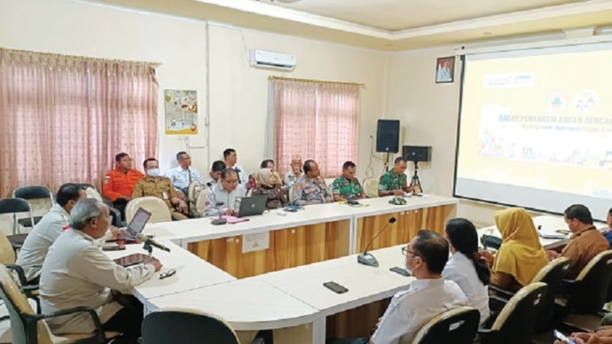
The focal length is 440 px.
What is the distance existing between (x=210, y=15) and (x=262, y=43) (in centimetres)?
110

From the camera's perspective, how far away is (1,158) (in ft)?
15.5

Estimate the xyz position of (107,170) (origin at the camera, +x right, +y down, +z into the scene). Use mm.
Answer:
(-2409, -16, 5387)

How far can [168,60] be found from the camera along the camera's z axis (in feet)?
19.0

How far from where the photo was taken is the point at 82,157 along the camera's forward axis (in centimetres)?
519

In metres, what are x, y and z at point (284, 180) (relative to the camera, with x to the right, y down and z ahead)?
(-0.33, 0.13, 6.79)

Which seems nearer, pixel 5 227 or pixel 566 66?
pixel 5 227

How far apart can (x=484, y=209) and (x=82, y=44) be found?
6.07 meters

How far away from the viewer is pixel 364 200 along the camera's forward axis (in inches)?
207

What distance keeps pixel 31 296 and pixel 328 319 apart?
183 centimetres

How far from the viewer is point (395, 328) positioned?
1.88 meters

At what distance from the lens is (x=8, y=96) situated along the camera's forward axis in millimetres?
4695

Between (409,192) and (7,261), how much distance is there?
452cm

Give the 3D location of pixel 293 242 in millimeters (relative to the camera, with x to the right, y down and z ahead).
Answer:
(-119, 655, 4117)

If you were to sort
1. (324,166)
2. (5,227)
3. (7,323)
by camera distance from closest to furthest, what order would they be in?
(7,323) → (5,227) → (324,166)

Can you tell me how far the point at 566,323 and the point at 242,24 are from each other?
5.17m

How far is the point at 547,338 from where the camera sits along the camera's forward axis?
107 inches

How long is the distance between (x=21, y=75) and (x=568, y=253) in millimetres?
5438

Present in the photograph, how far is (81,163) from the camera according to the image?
5195mm

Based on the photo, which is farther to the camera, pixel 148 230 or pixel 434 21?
pixel 434 21

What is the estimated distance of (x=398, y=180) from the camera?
6.09 m

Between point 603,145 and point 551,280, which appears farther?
point 603,145

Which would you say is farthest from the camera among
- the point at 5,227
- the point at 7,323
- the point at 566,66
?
the point at 566,66
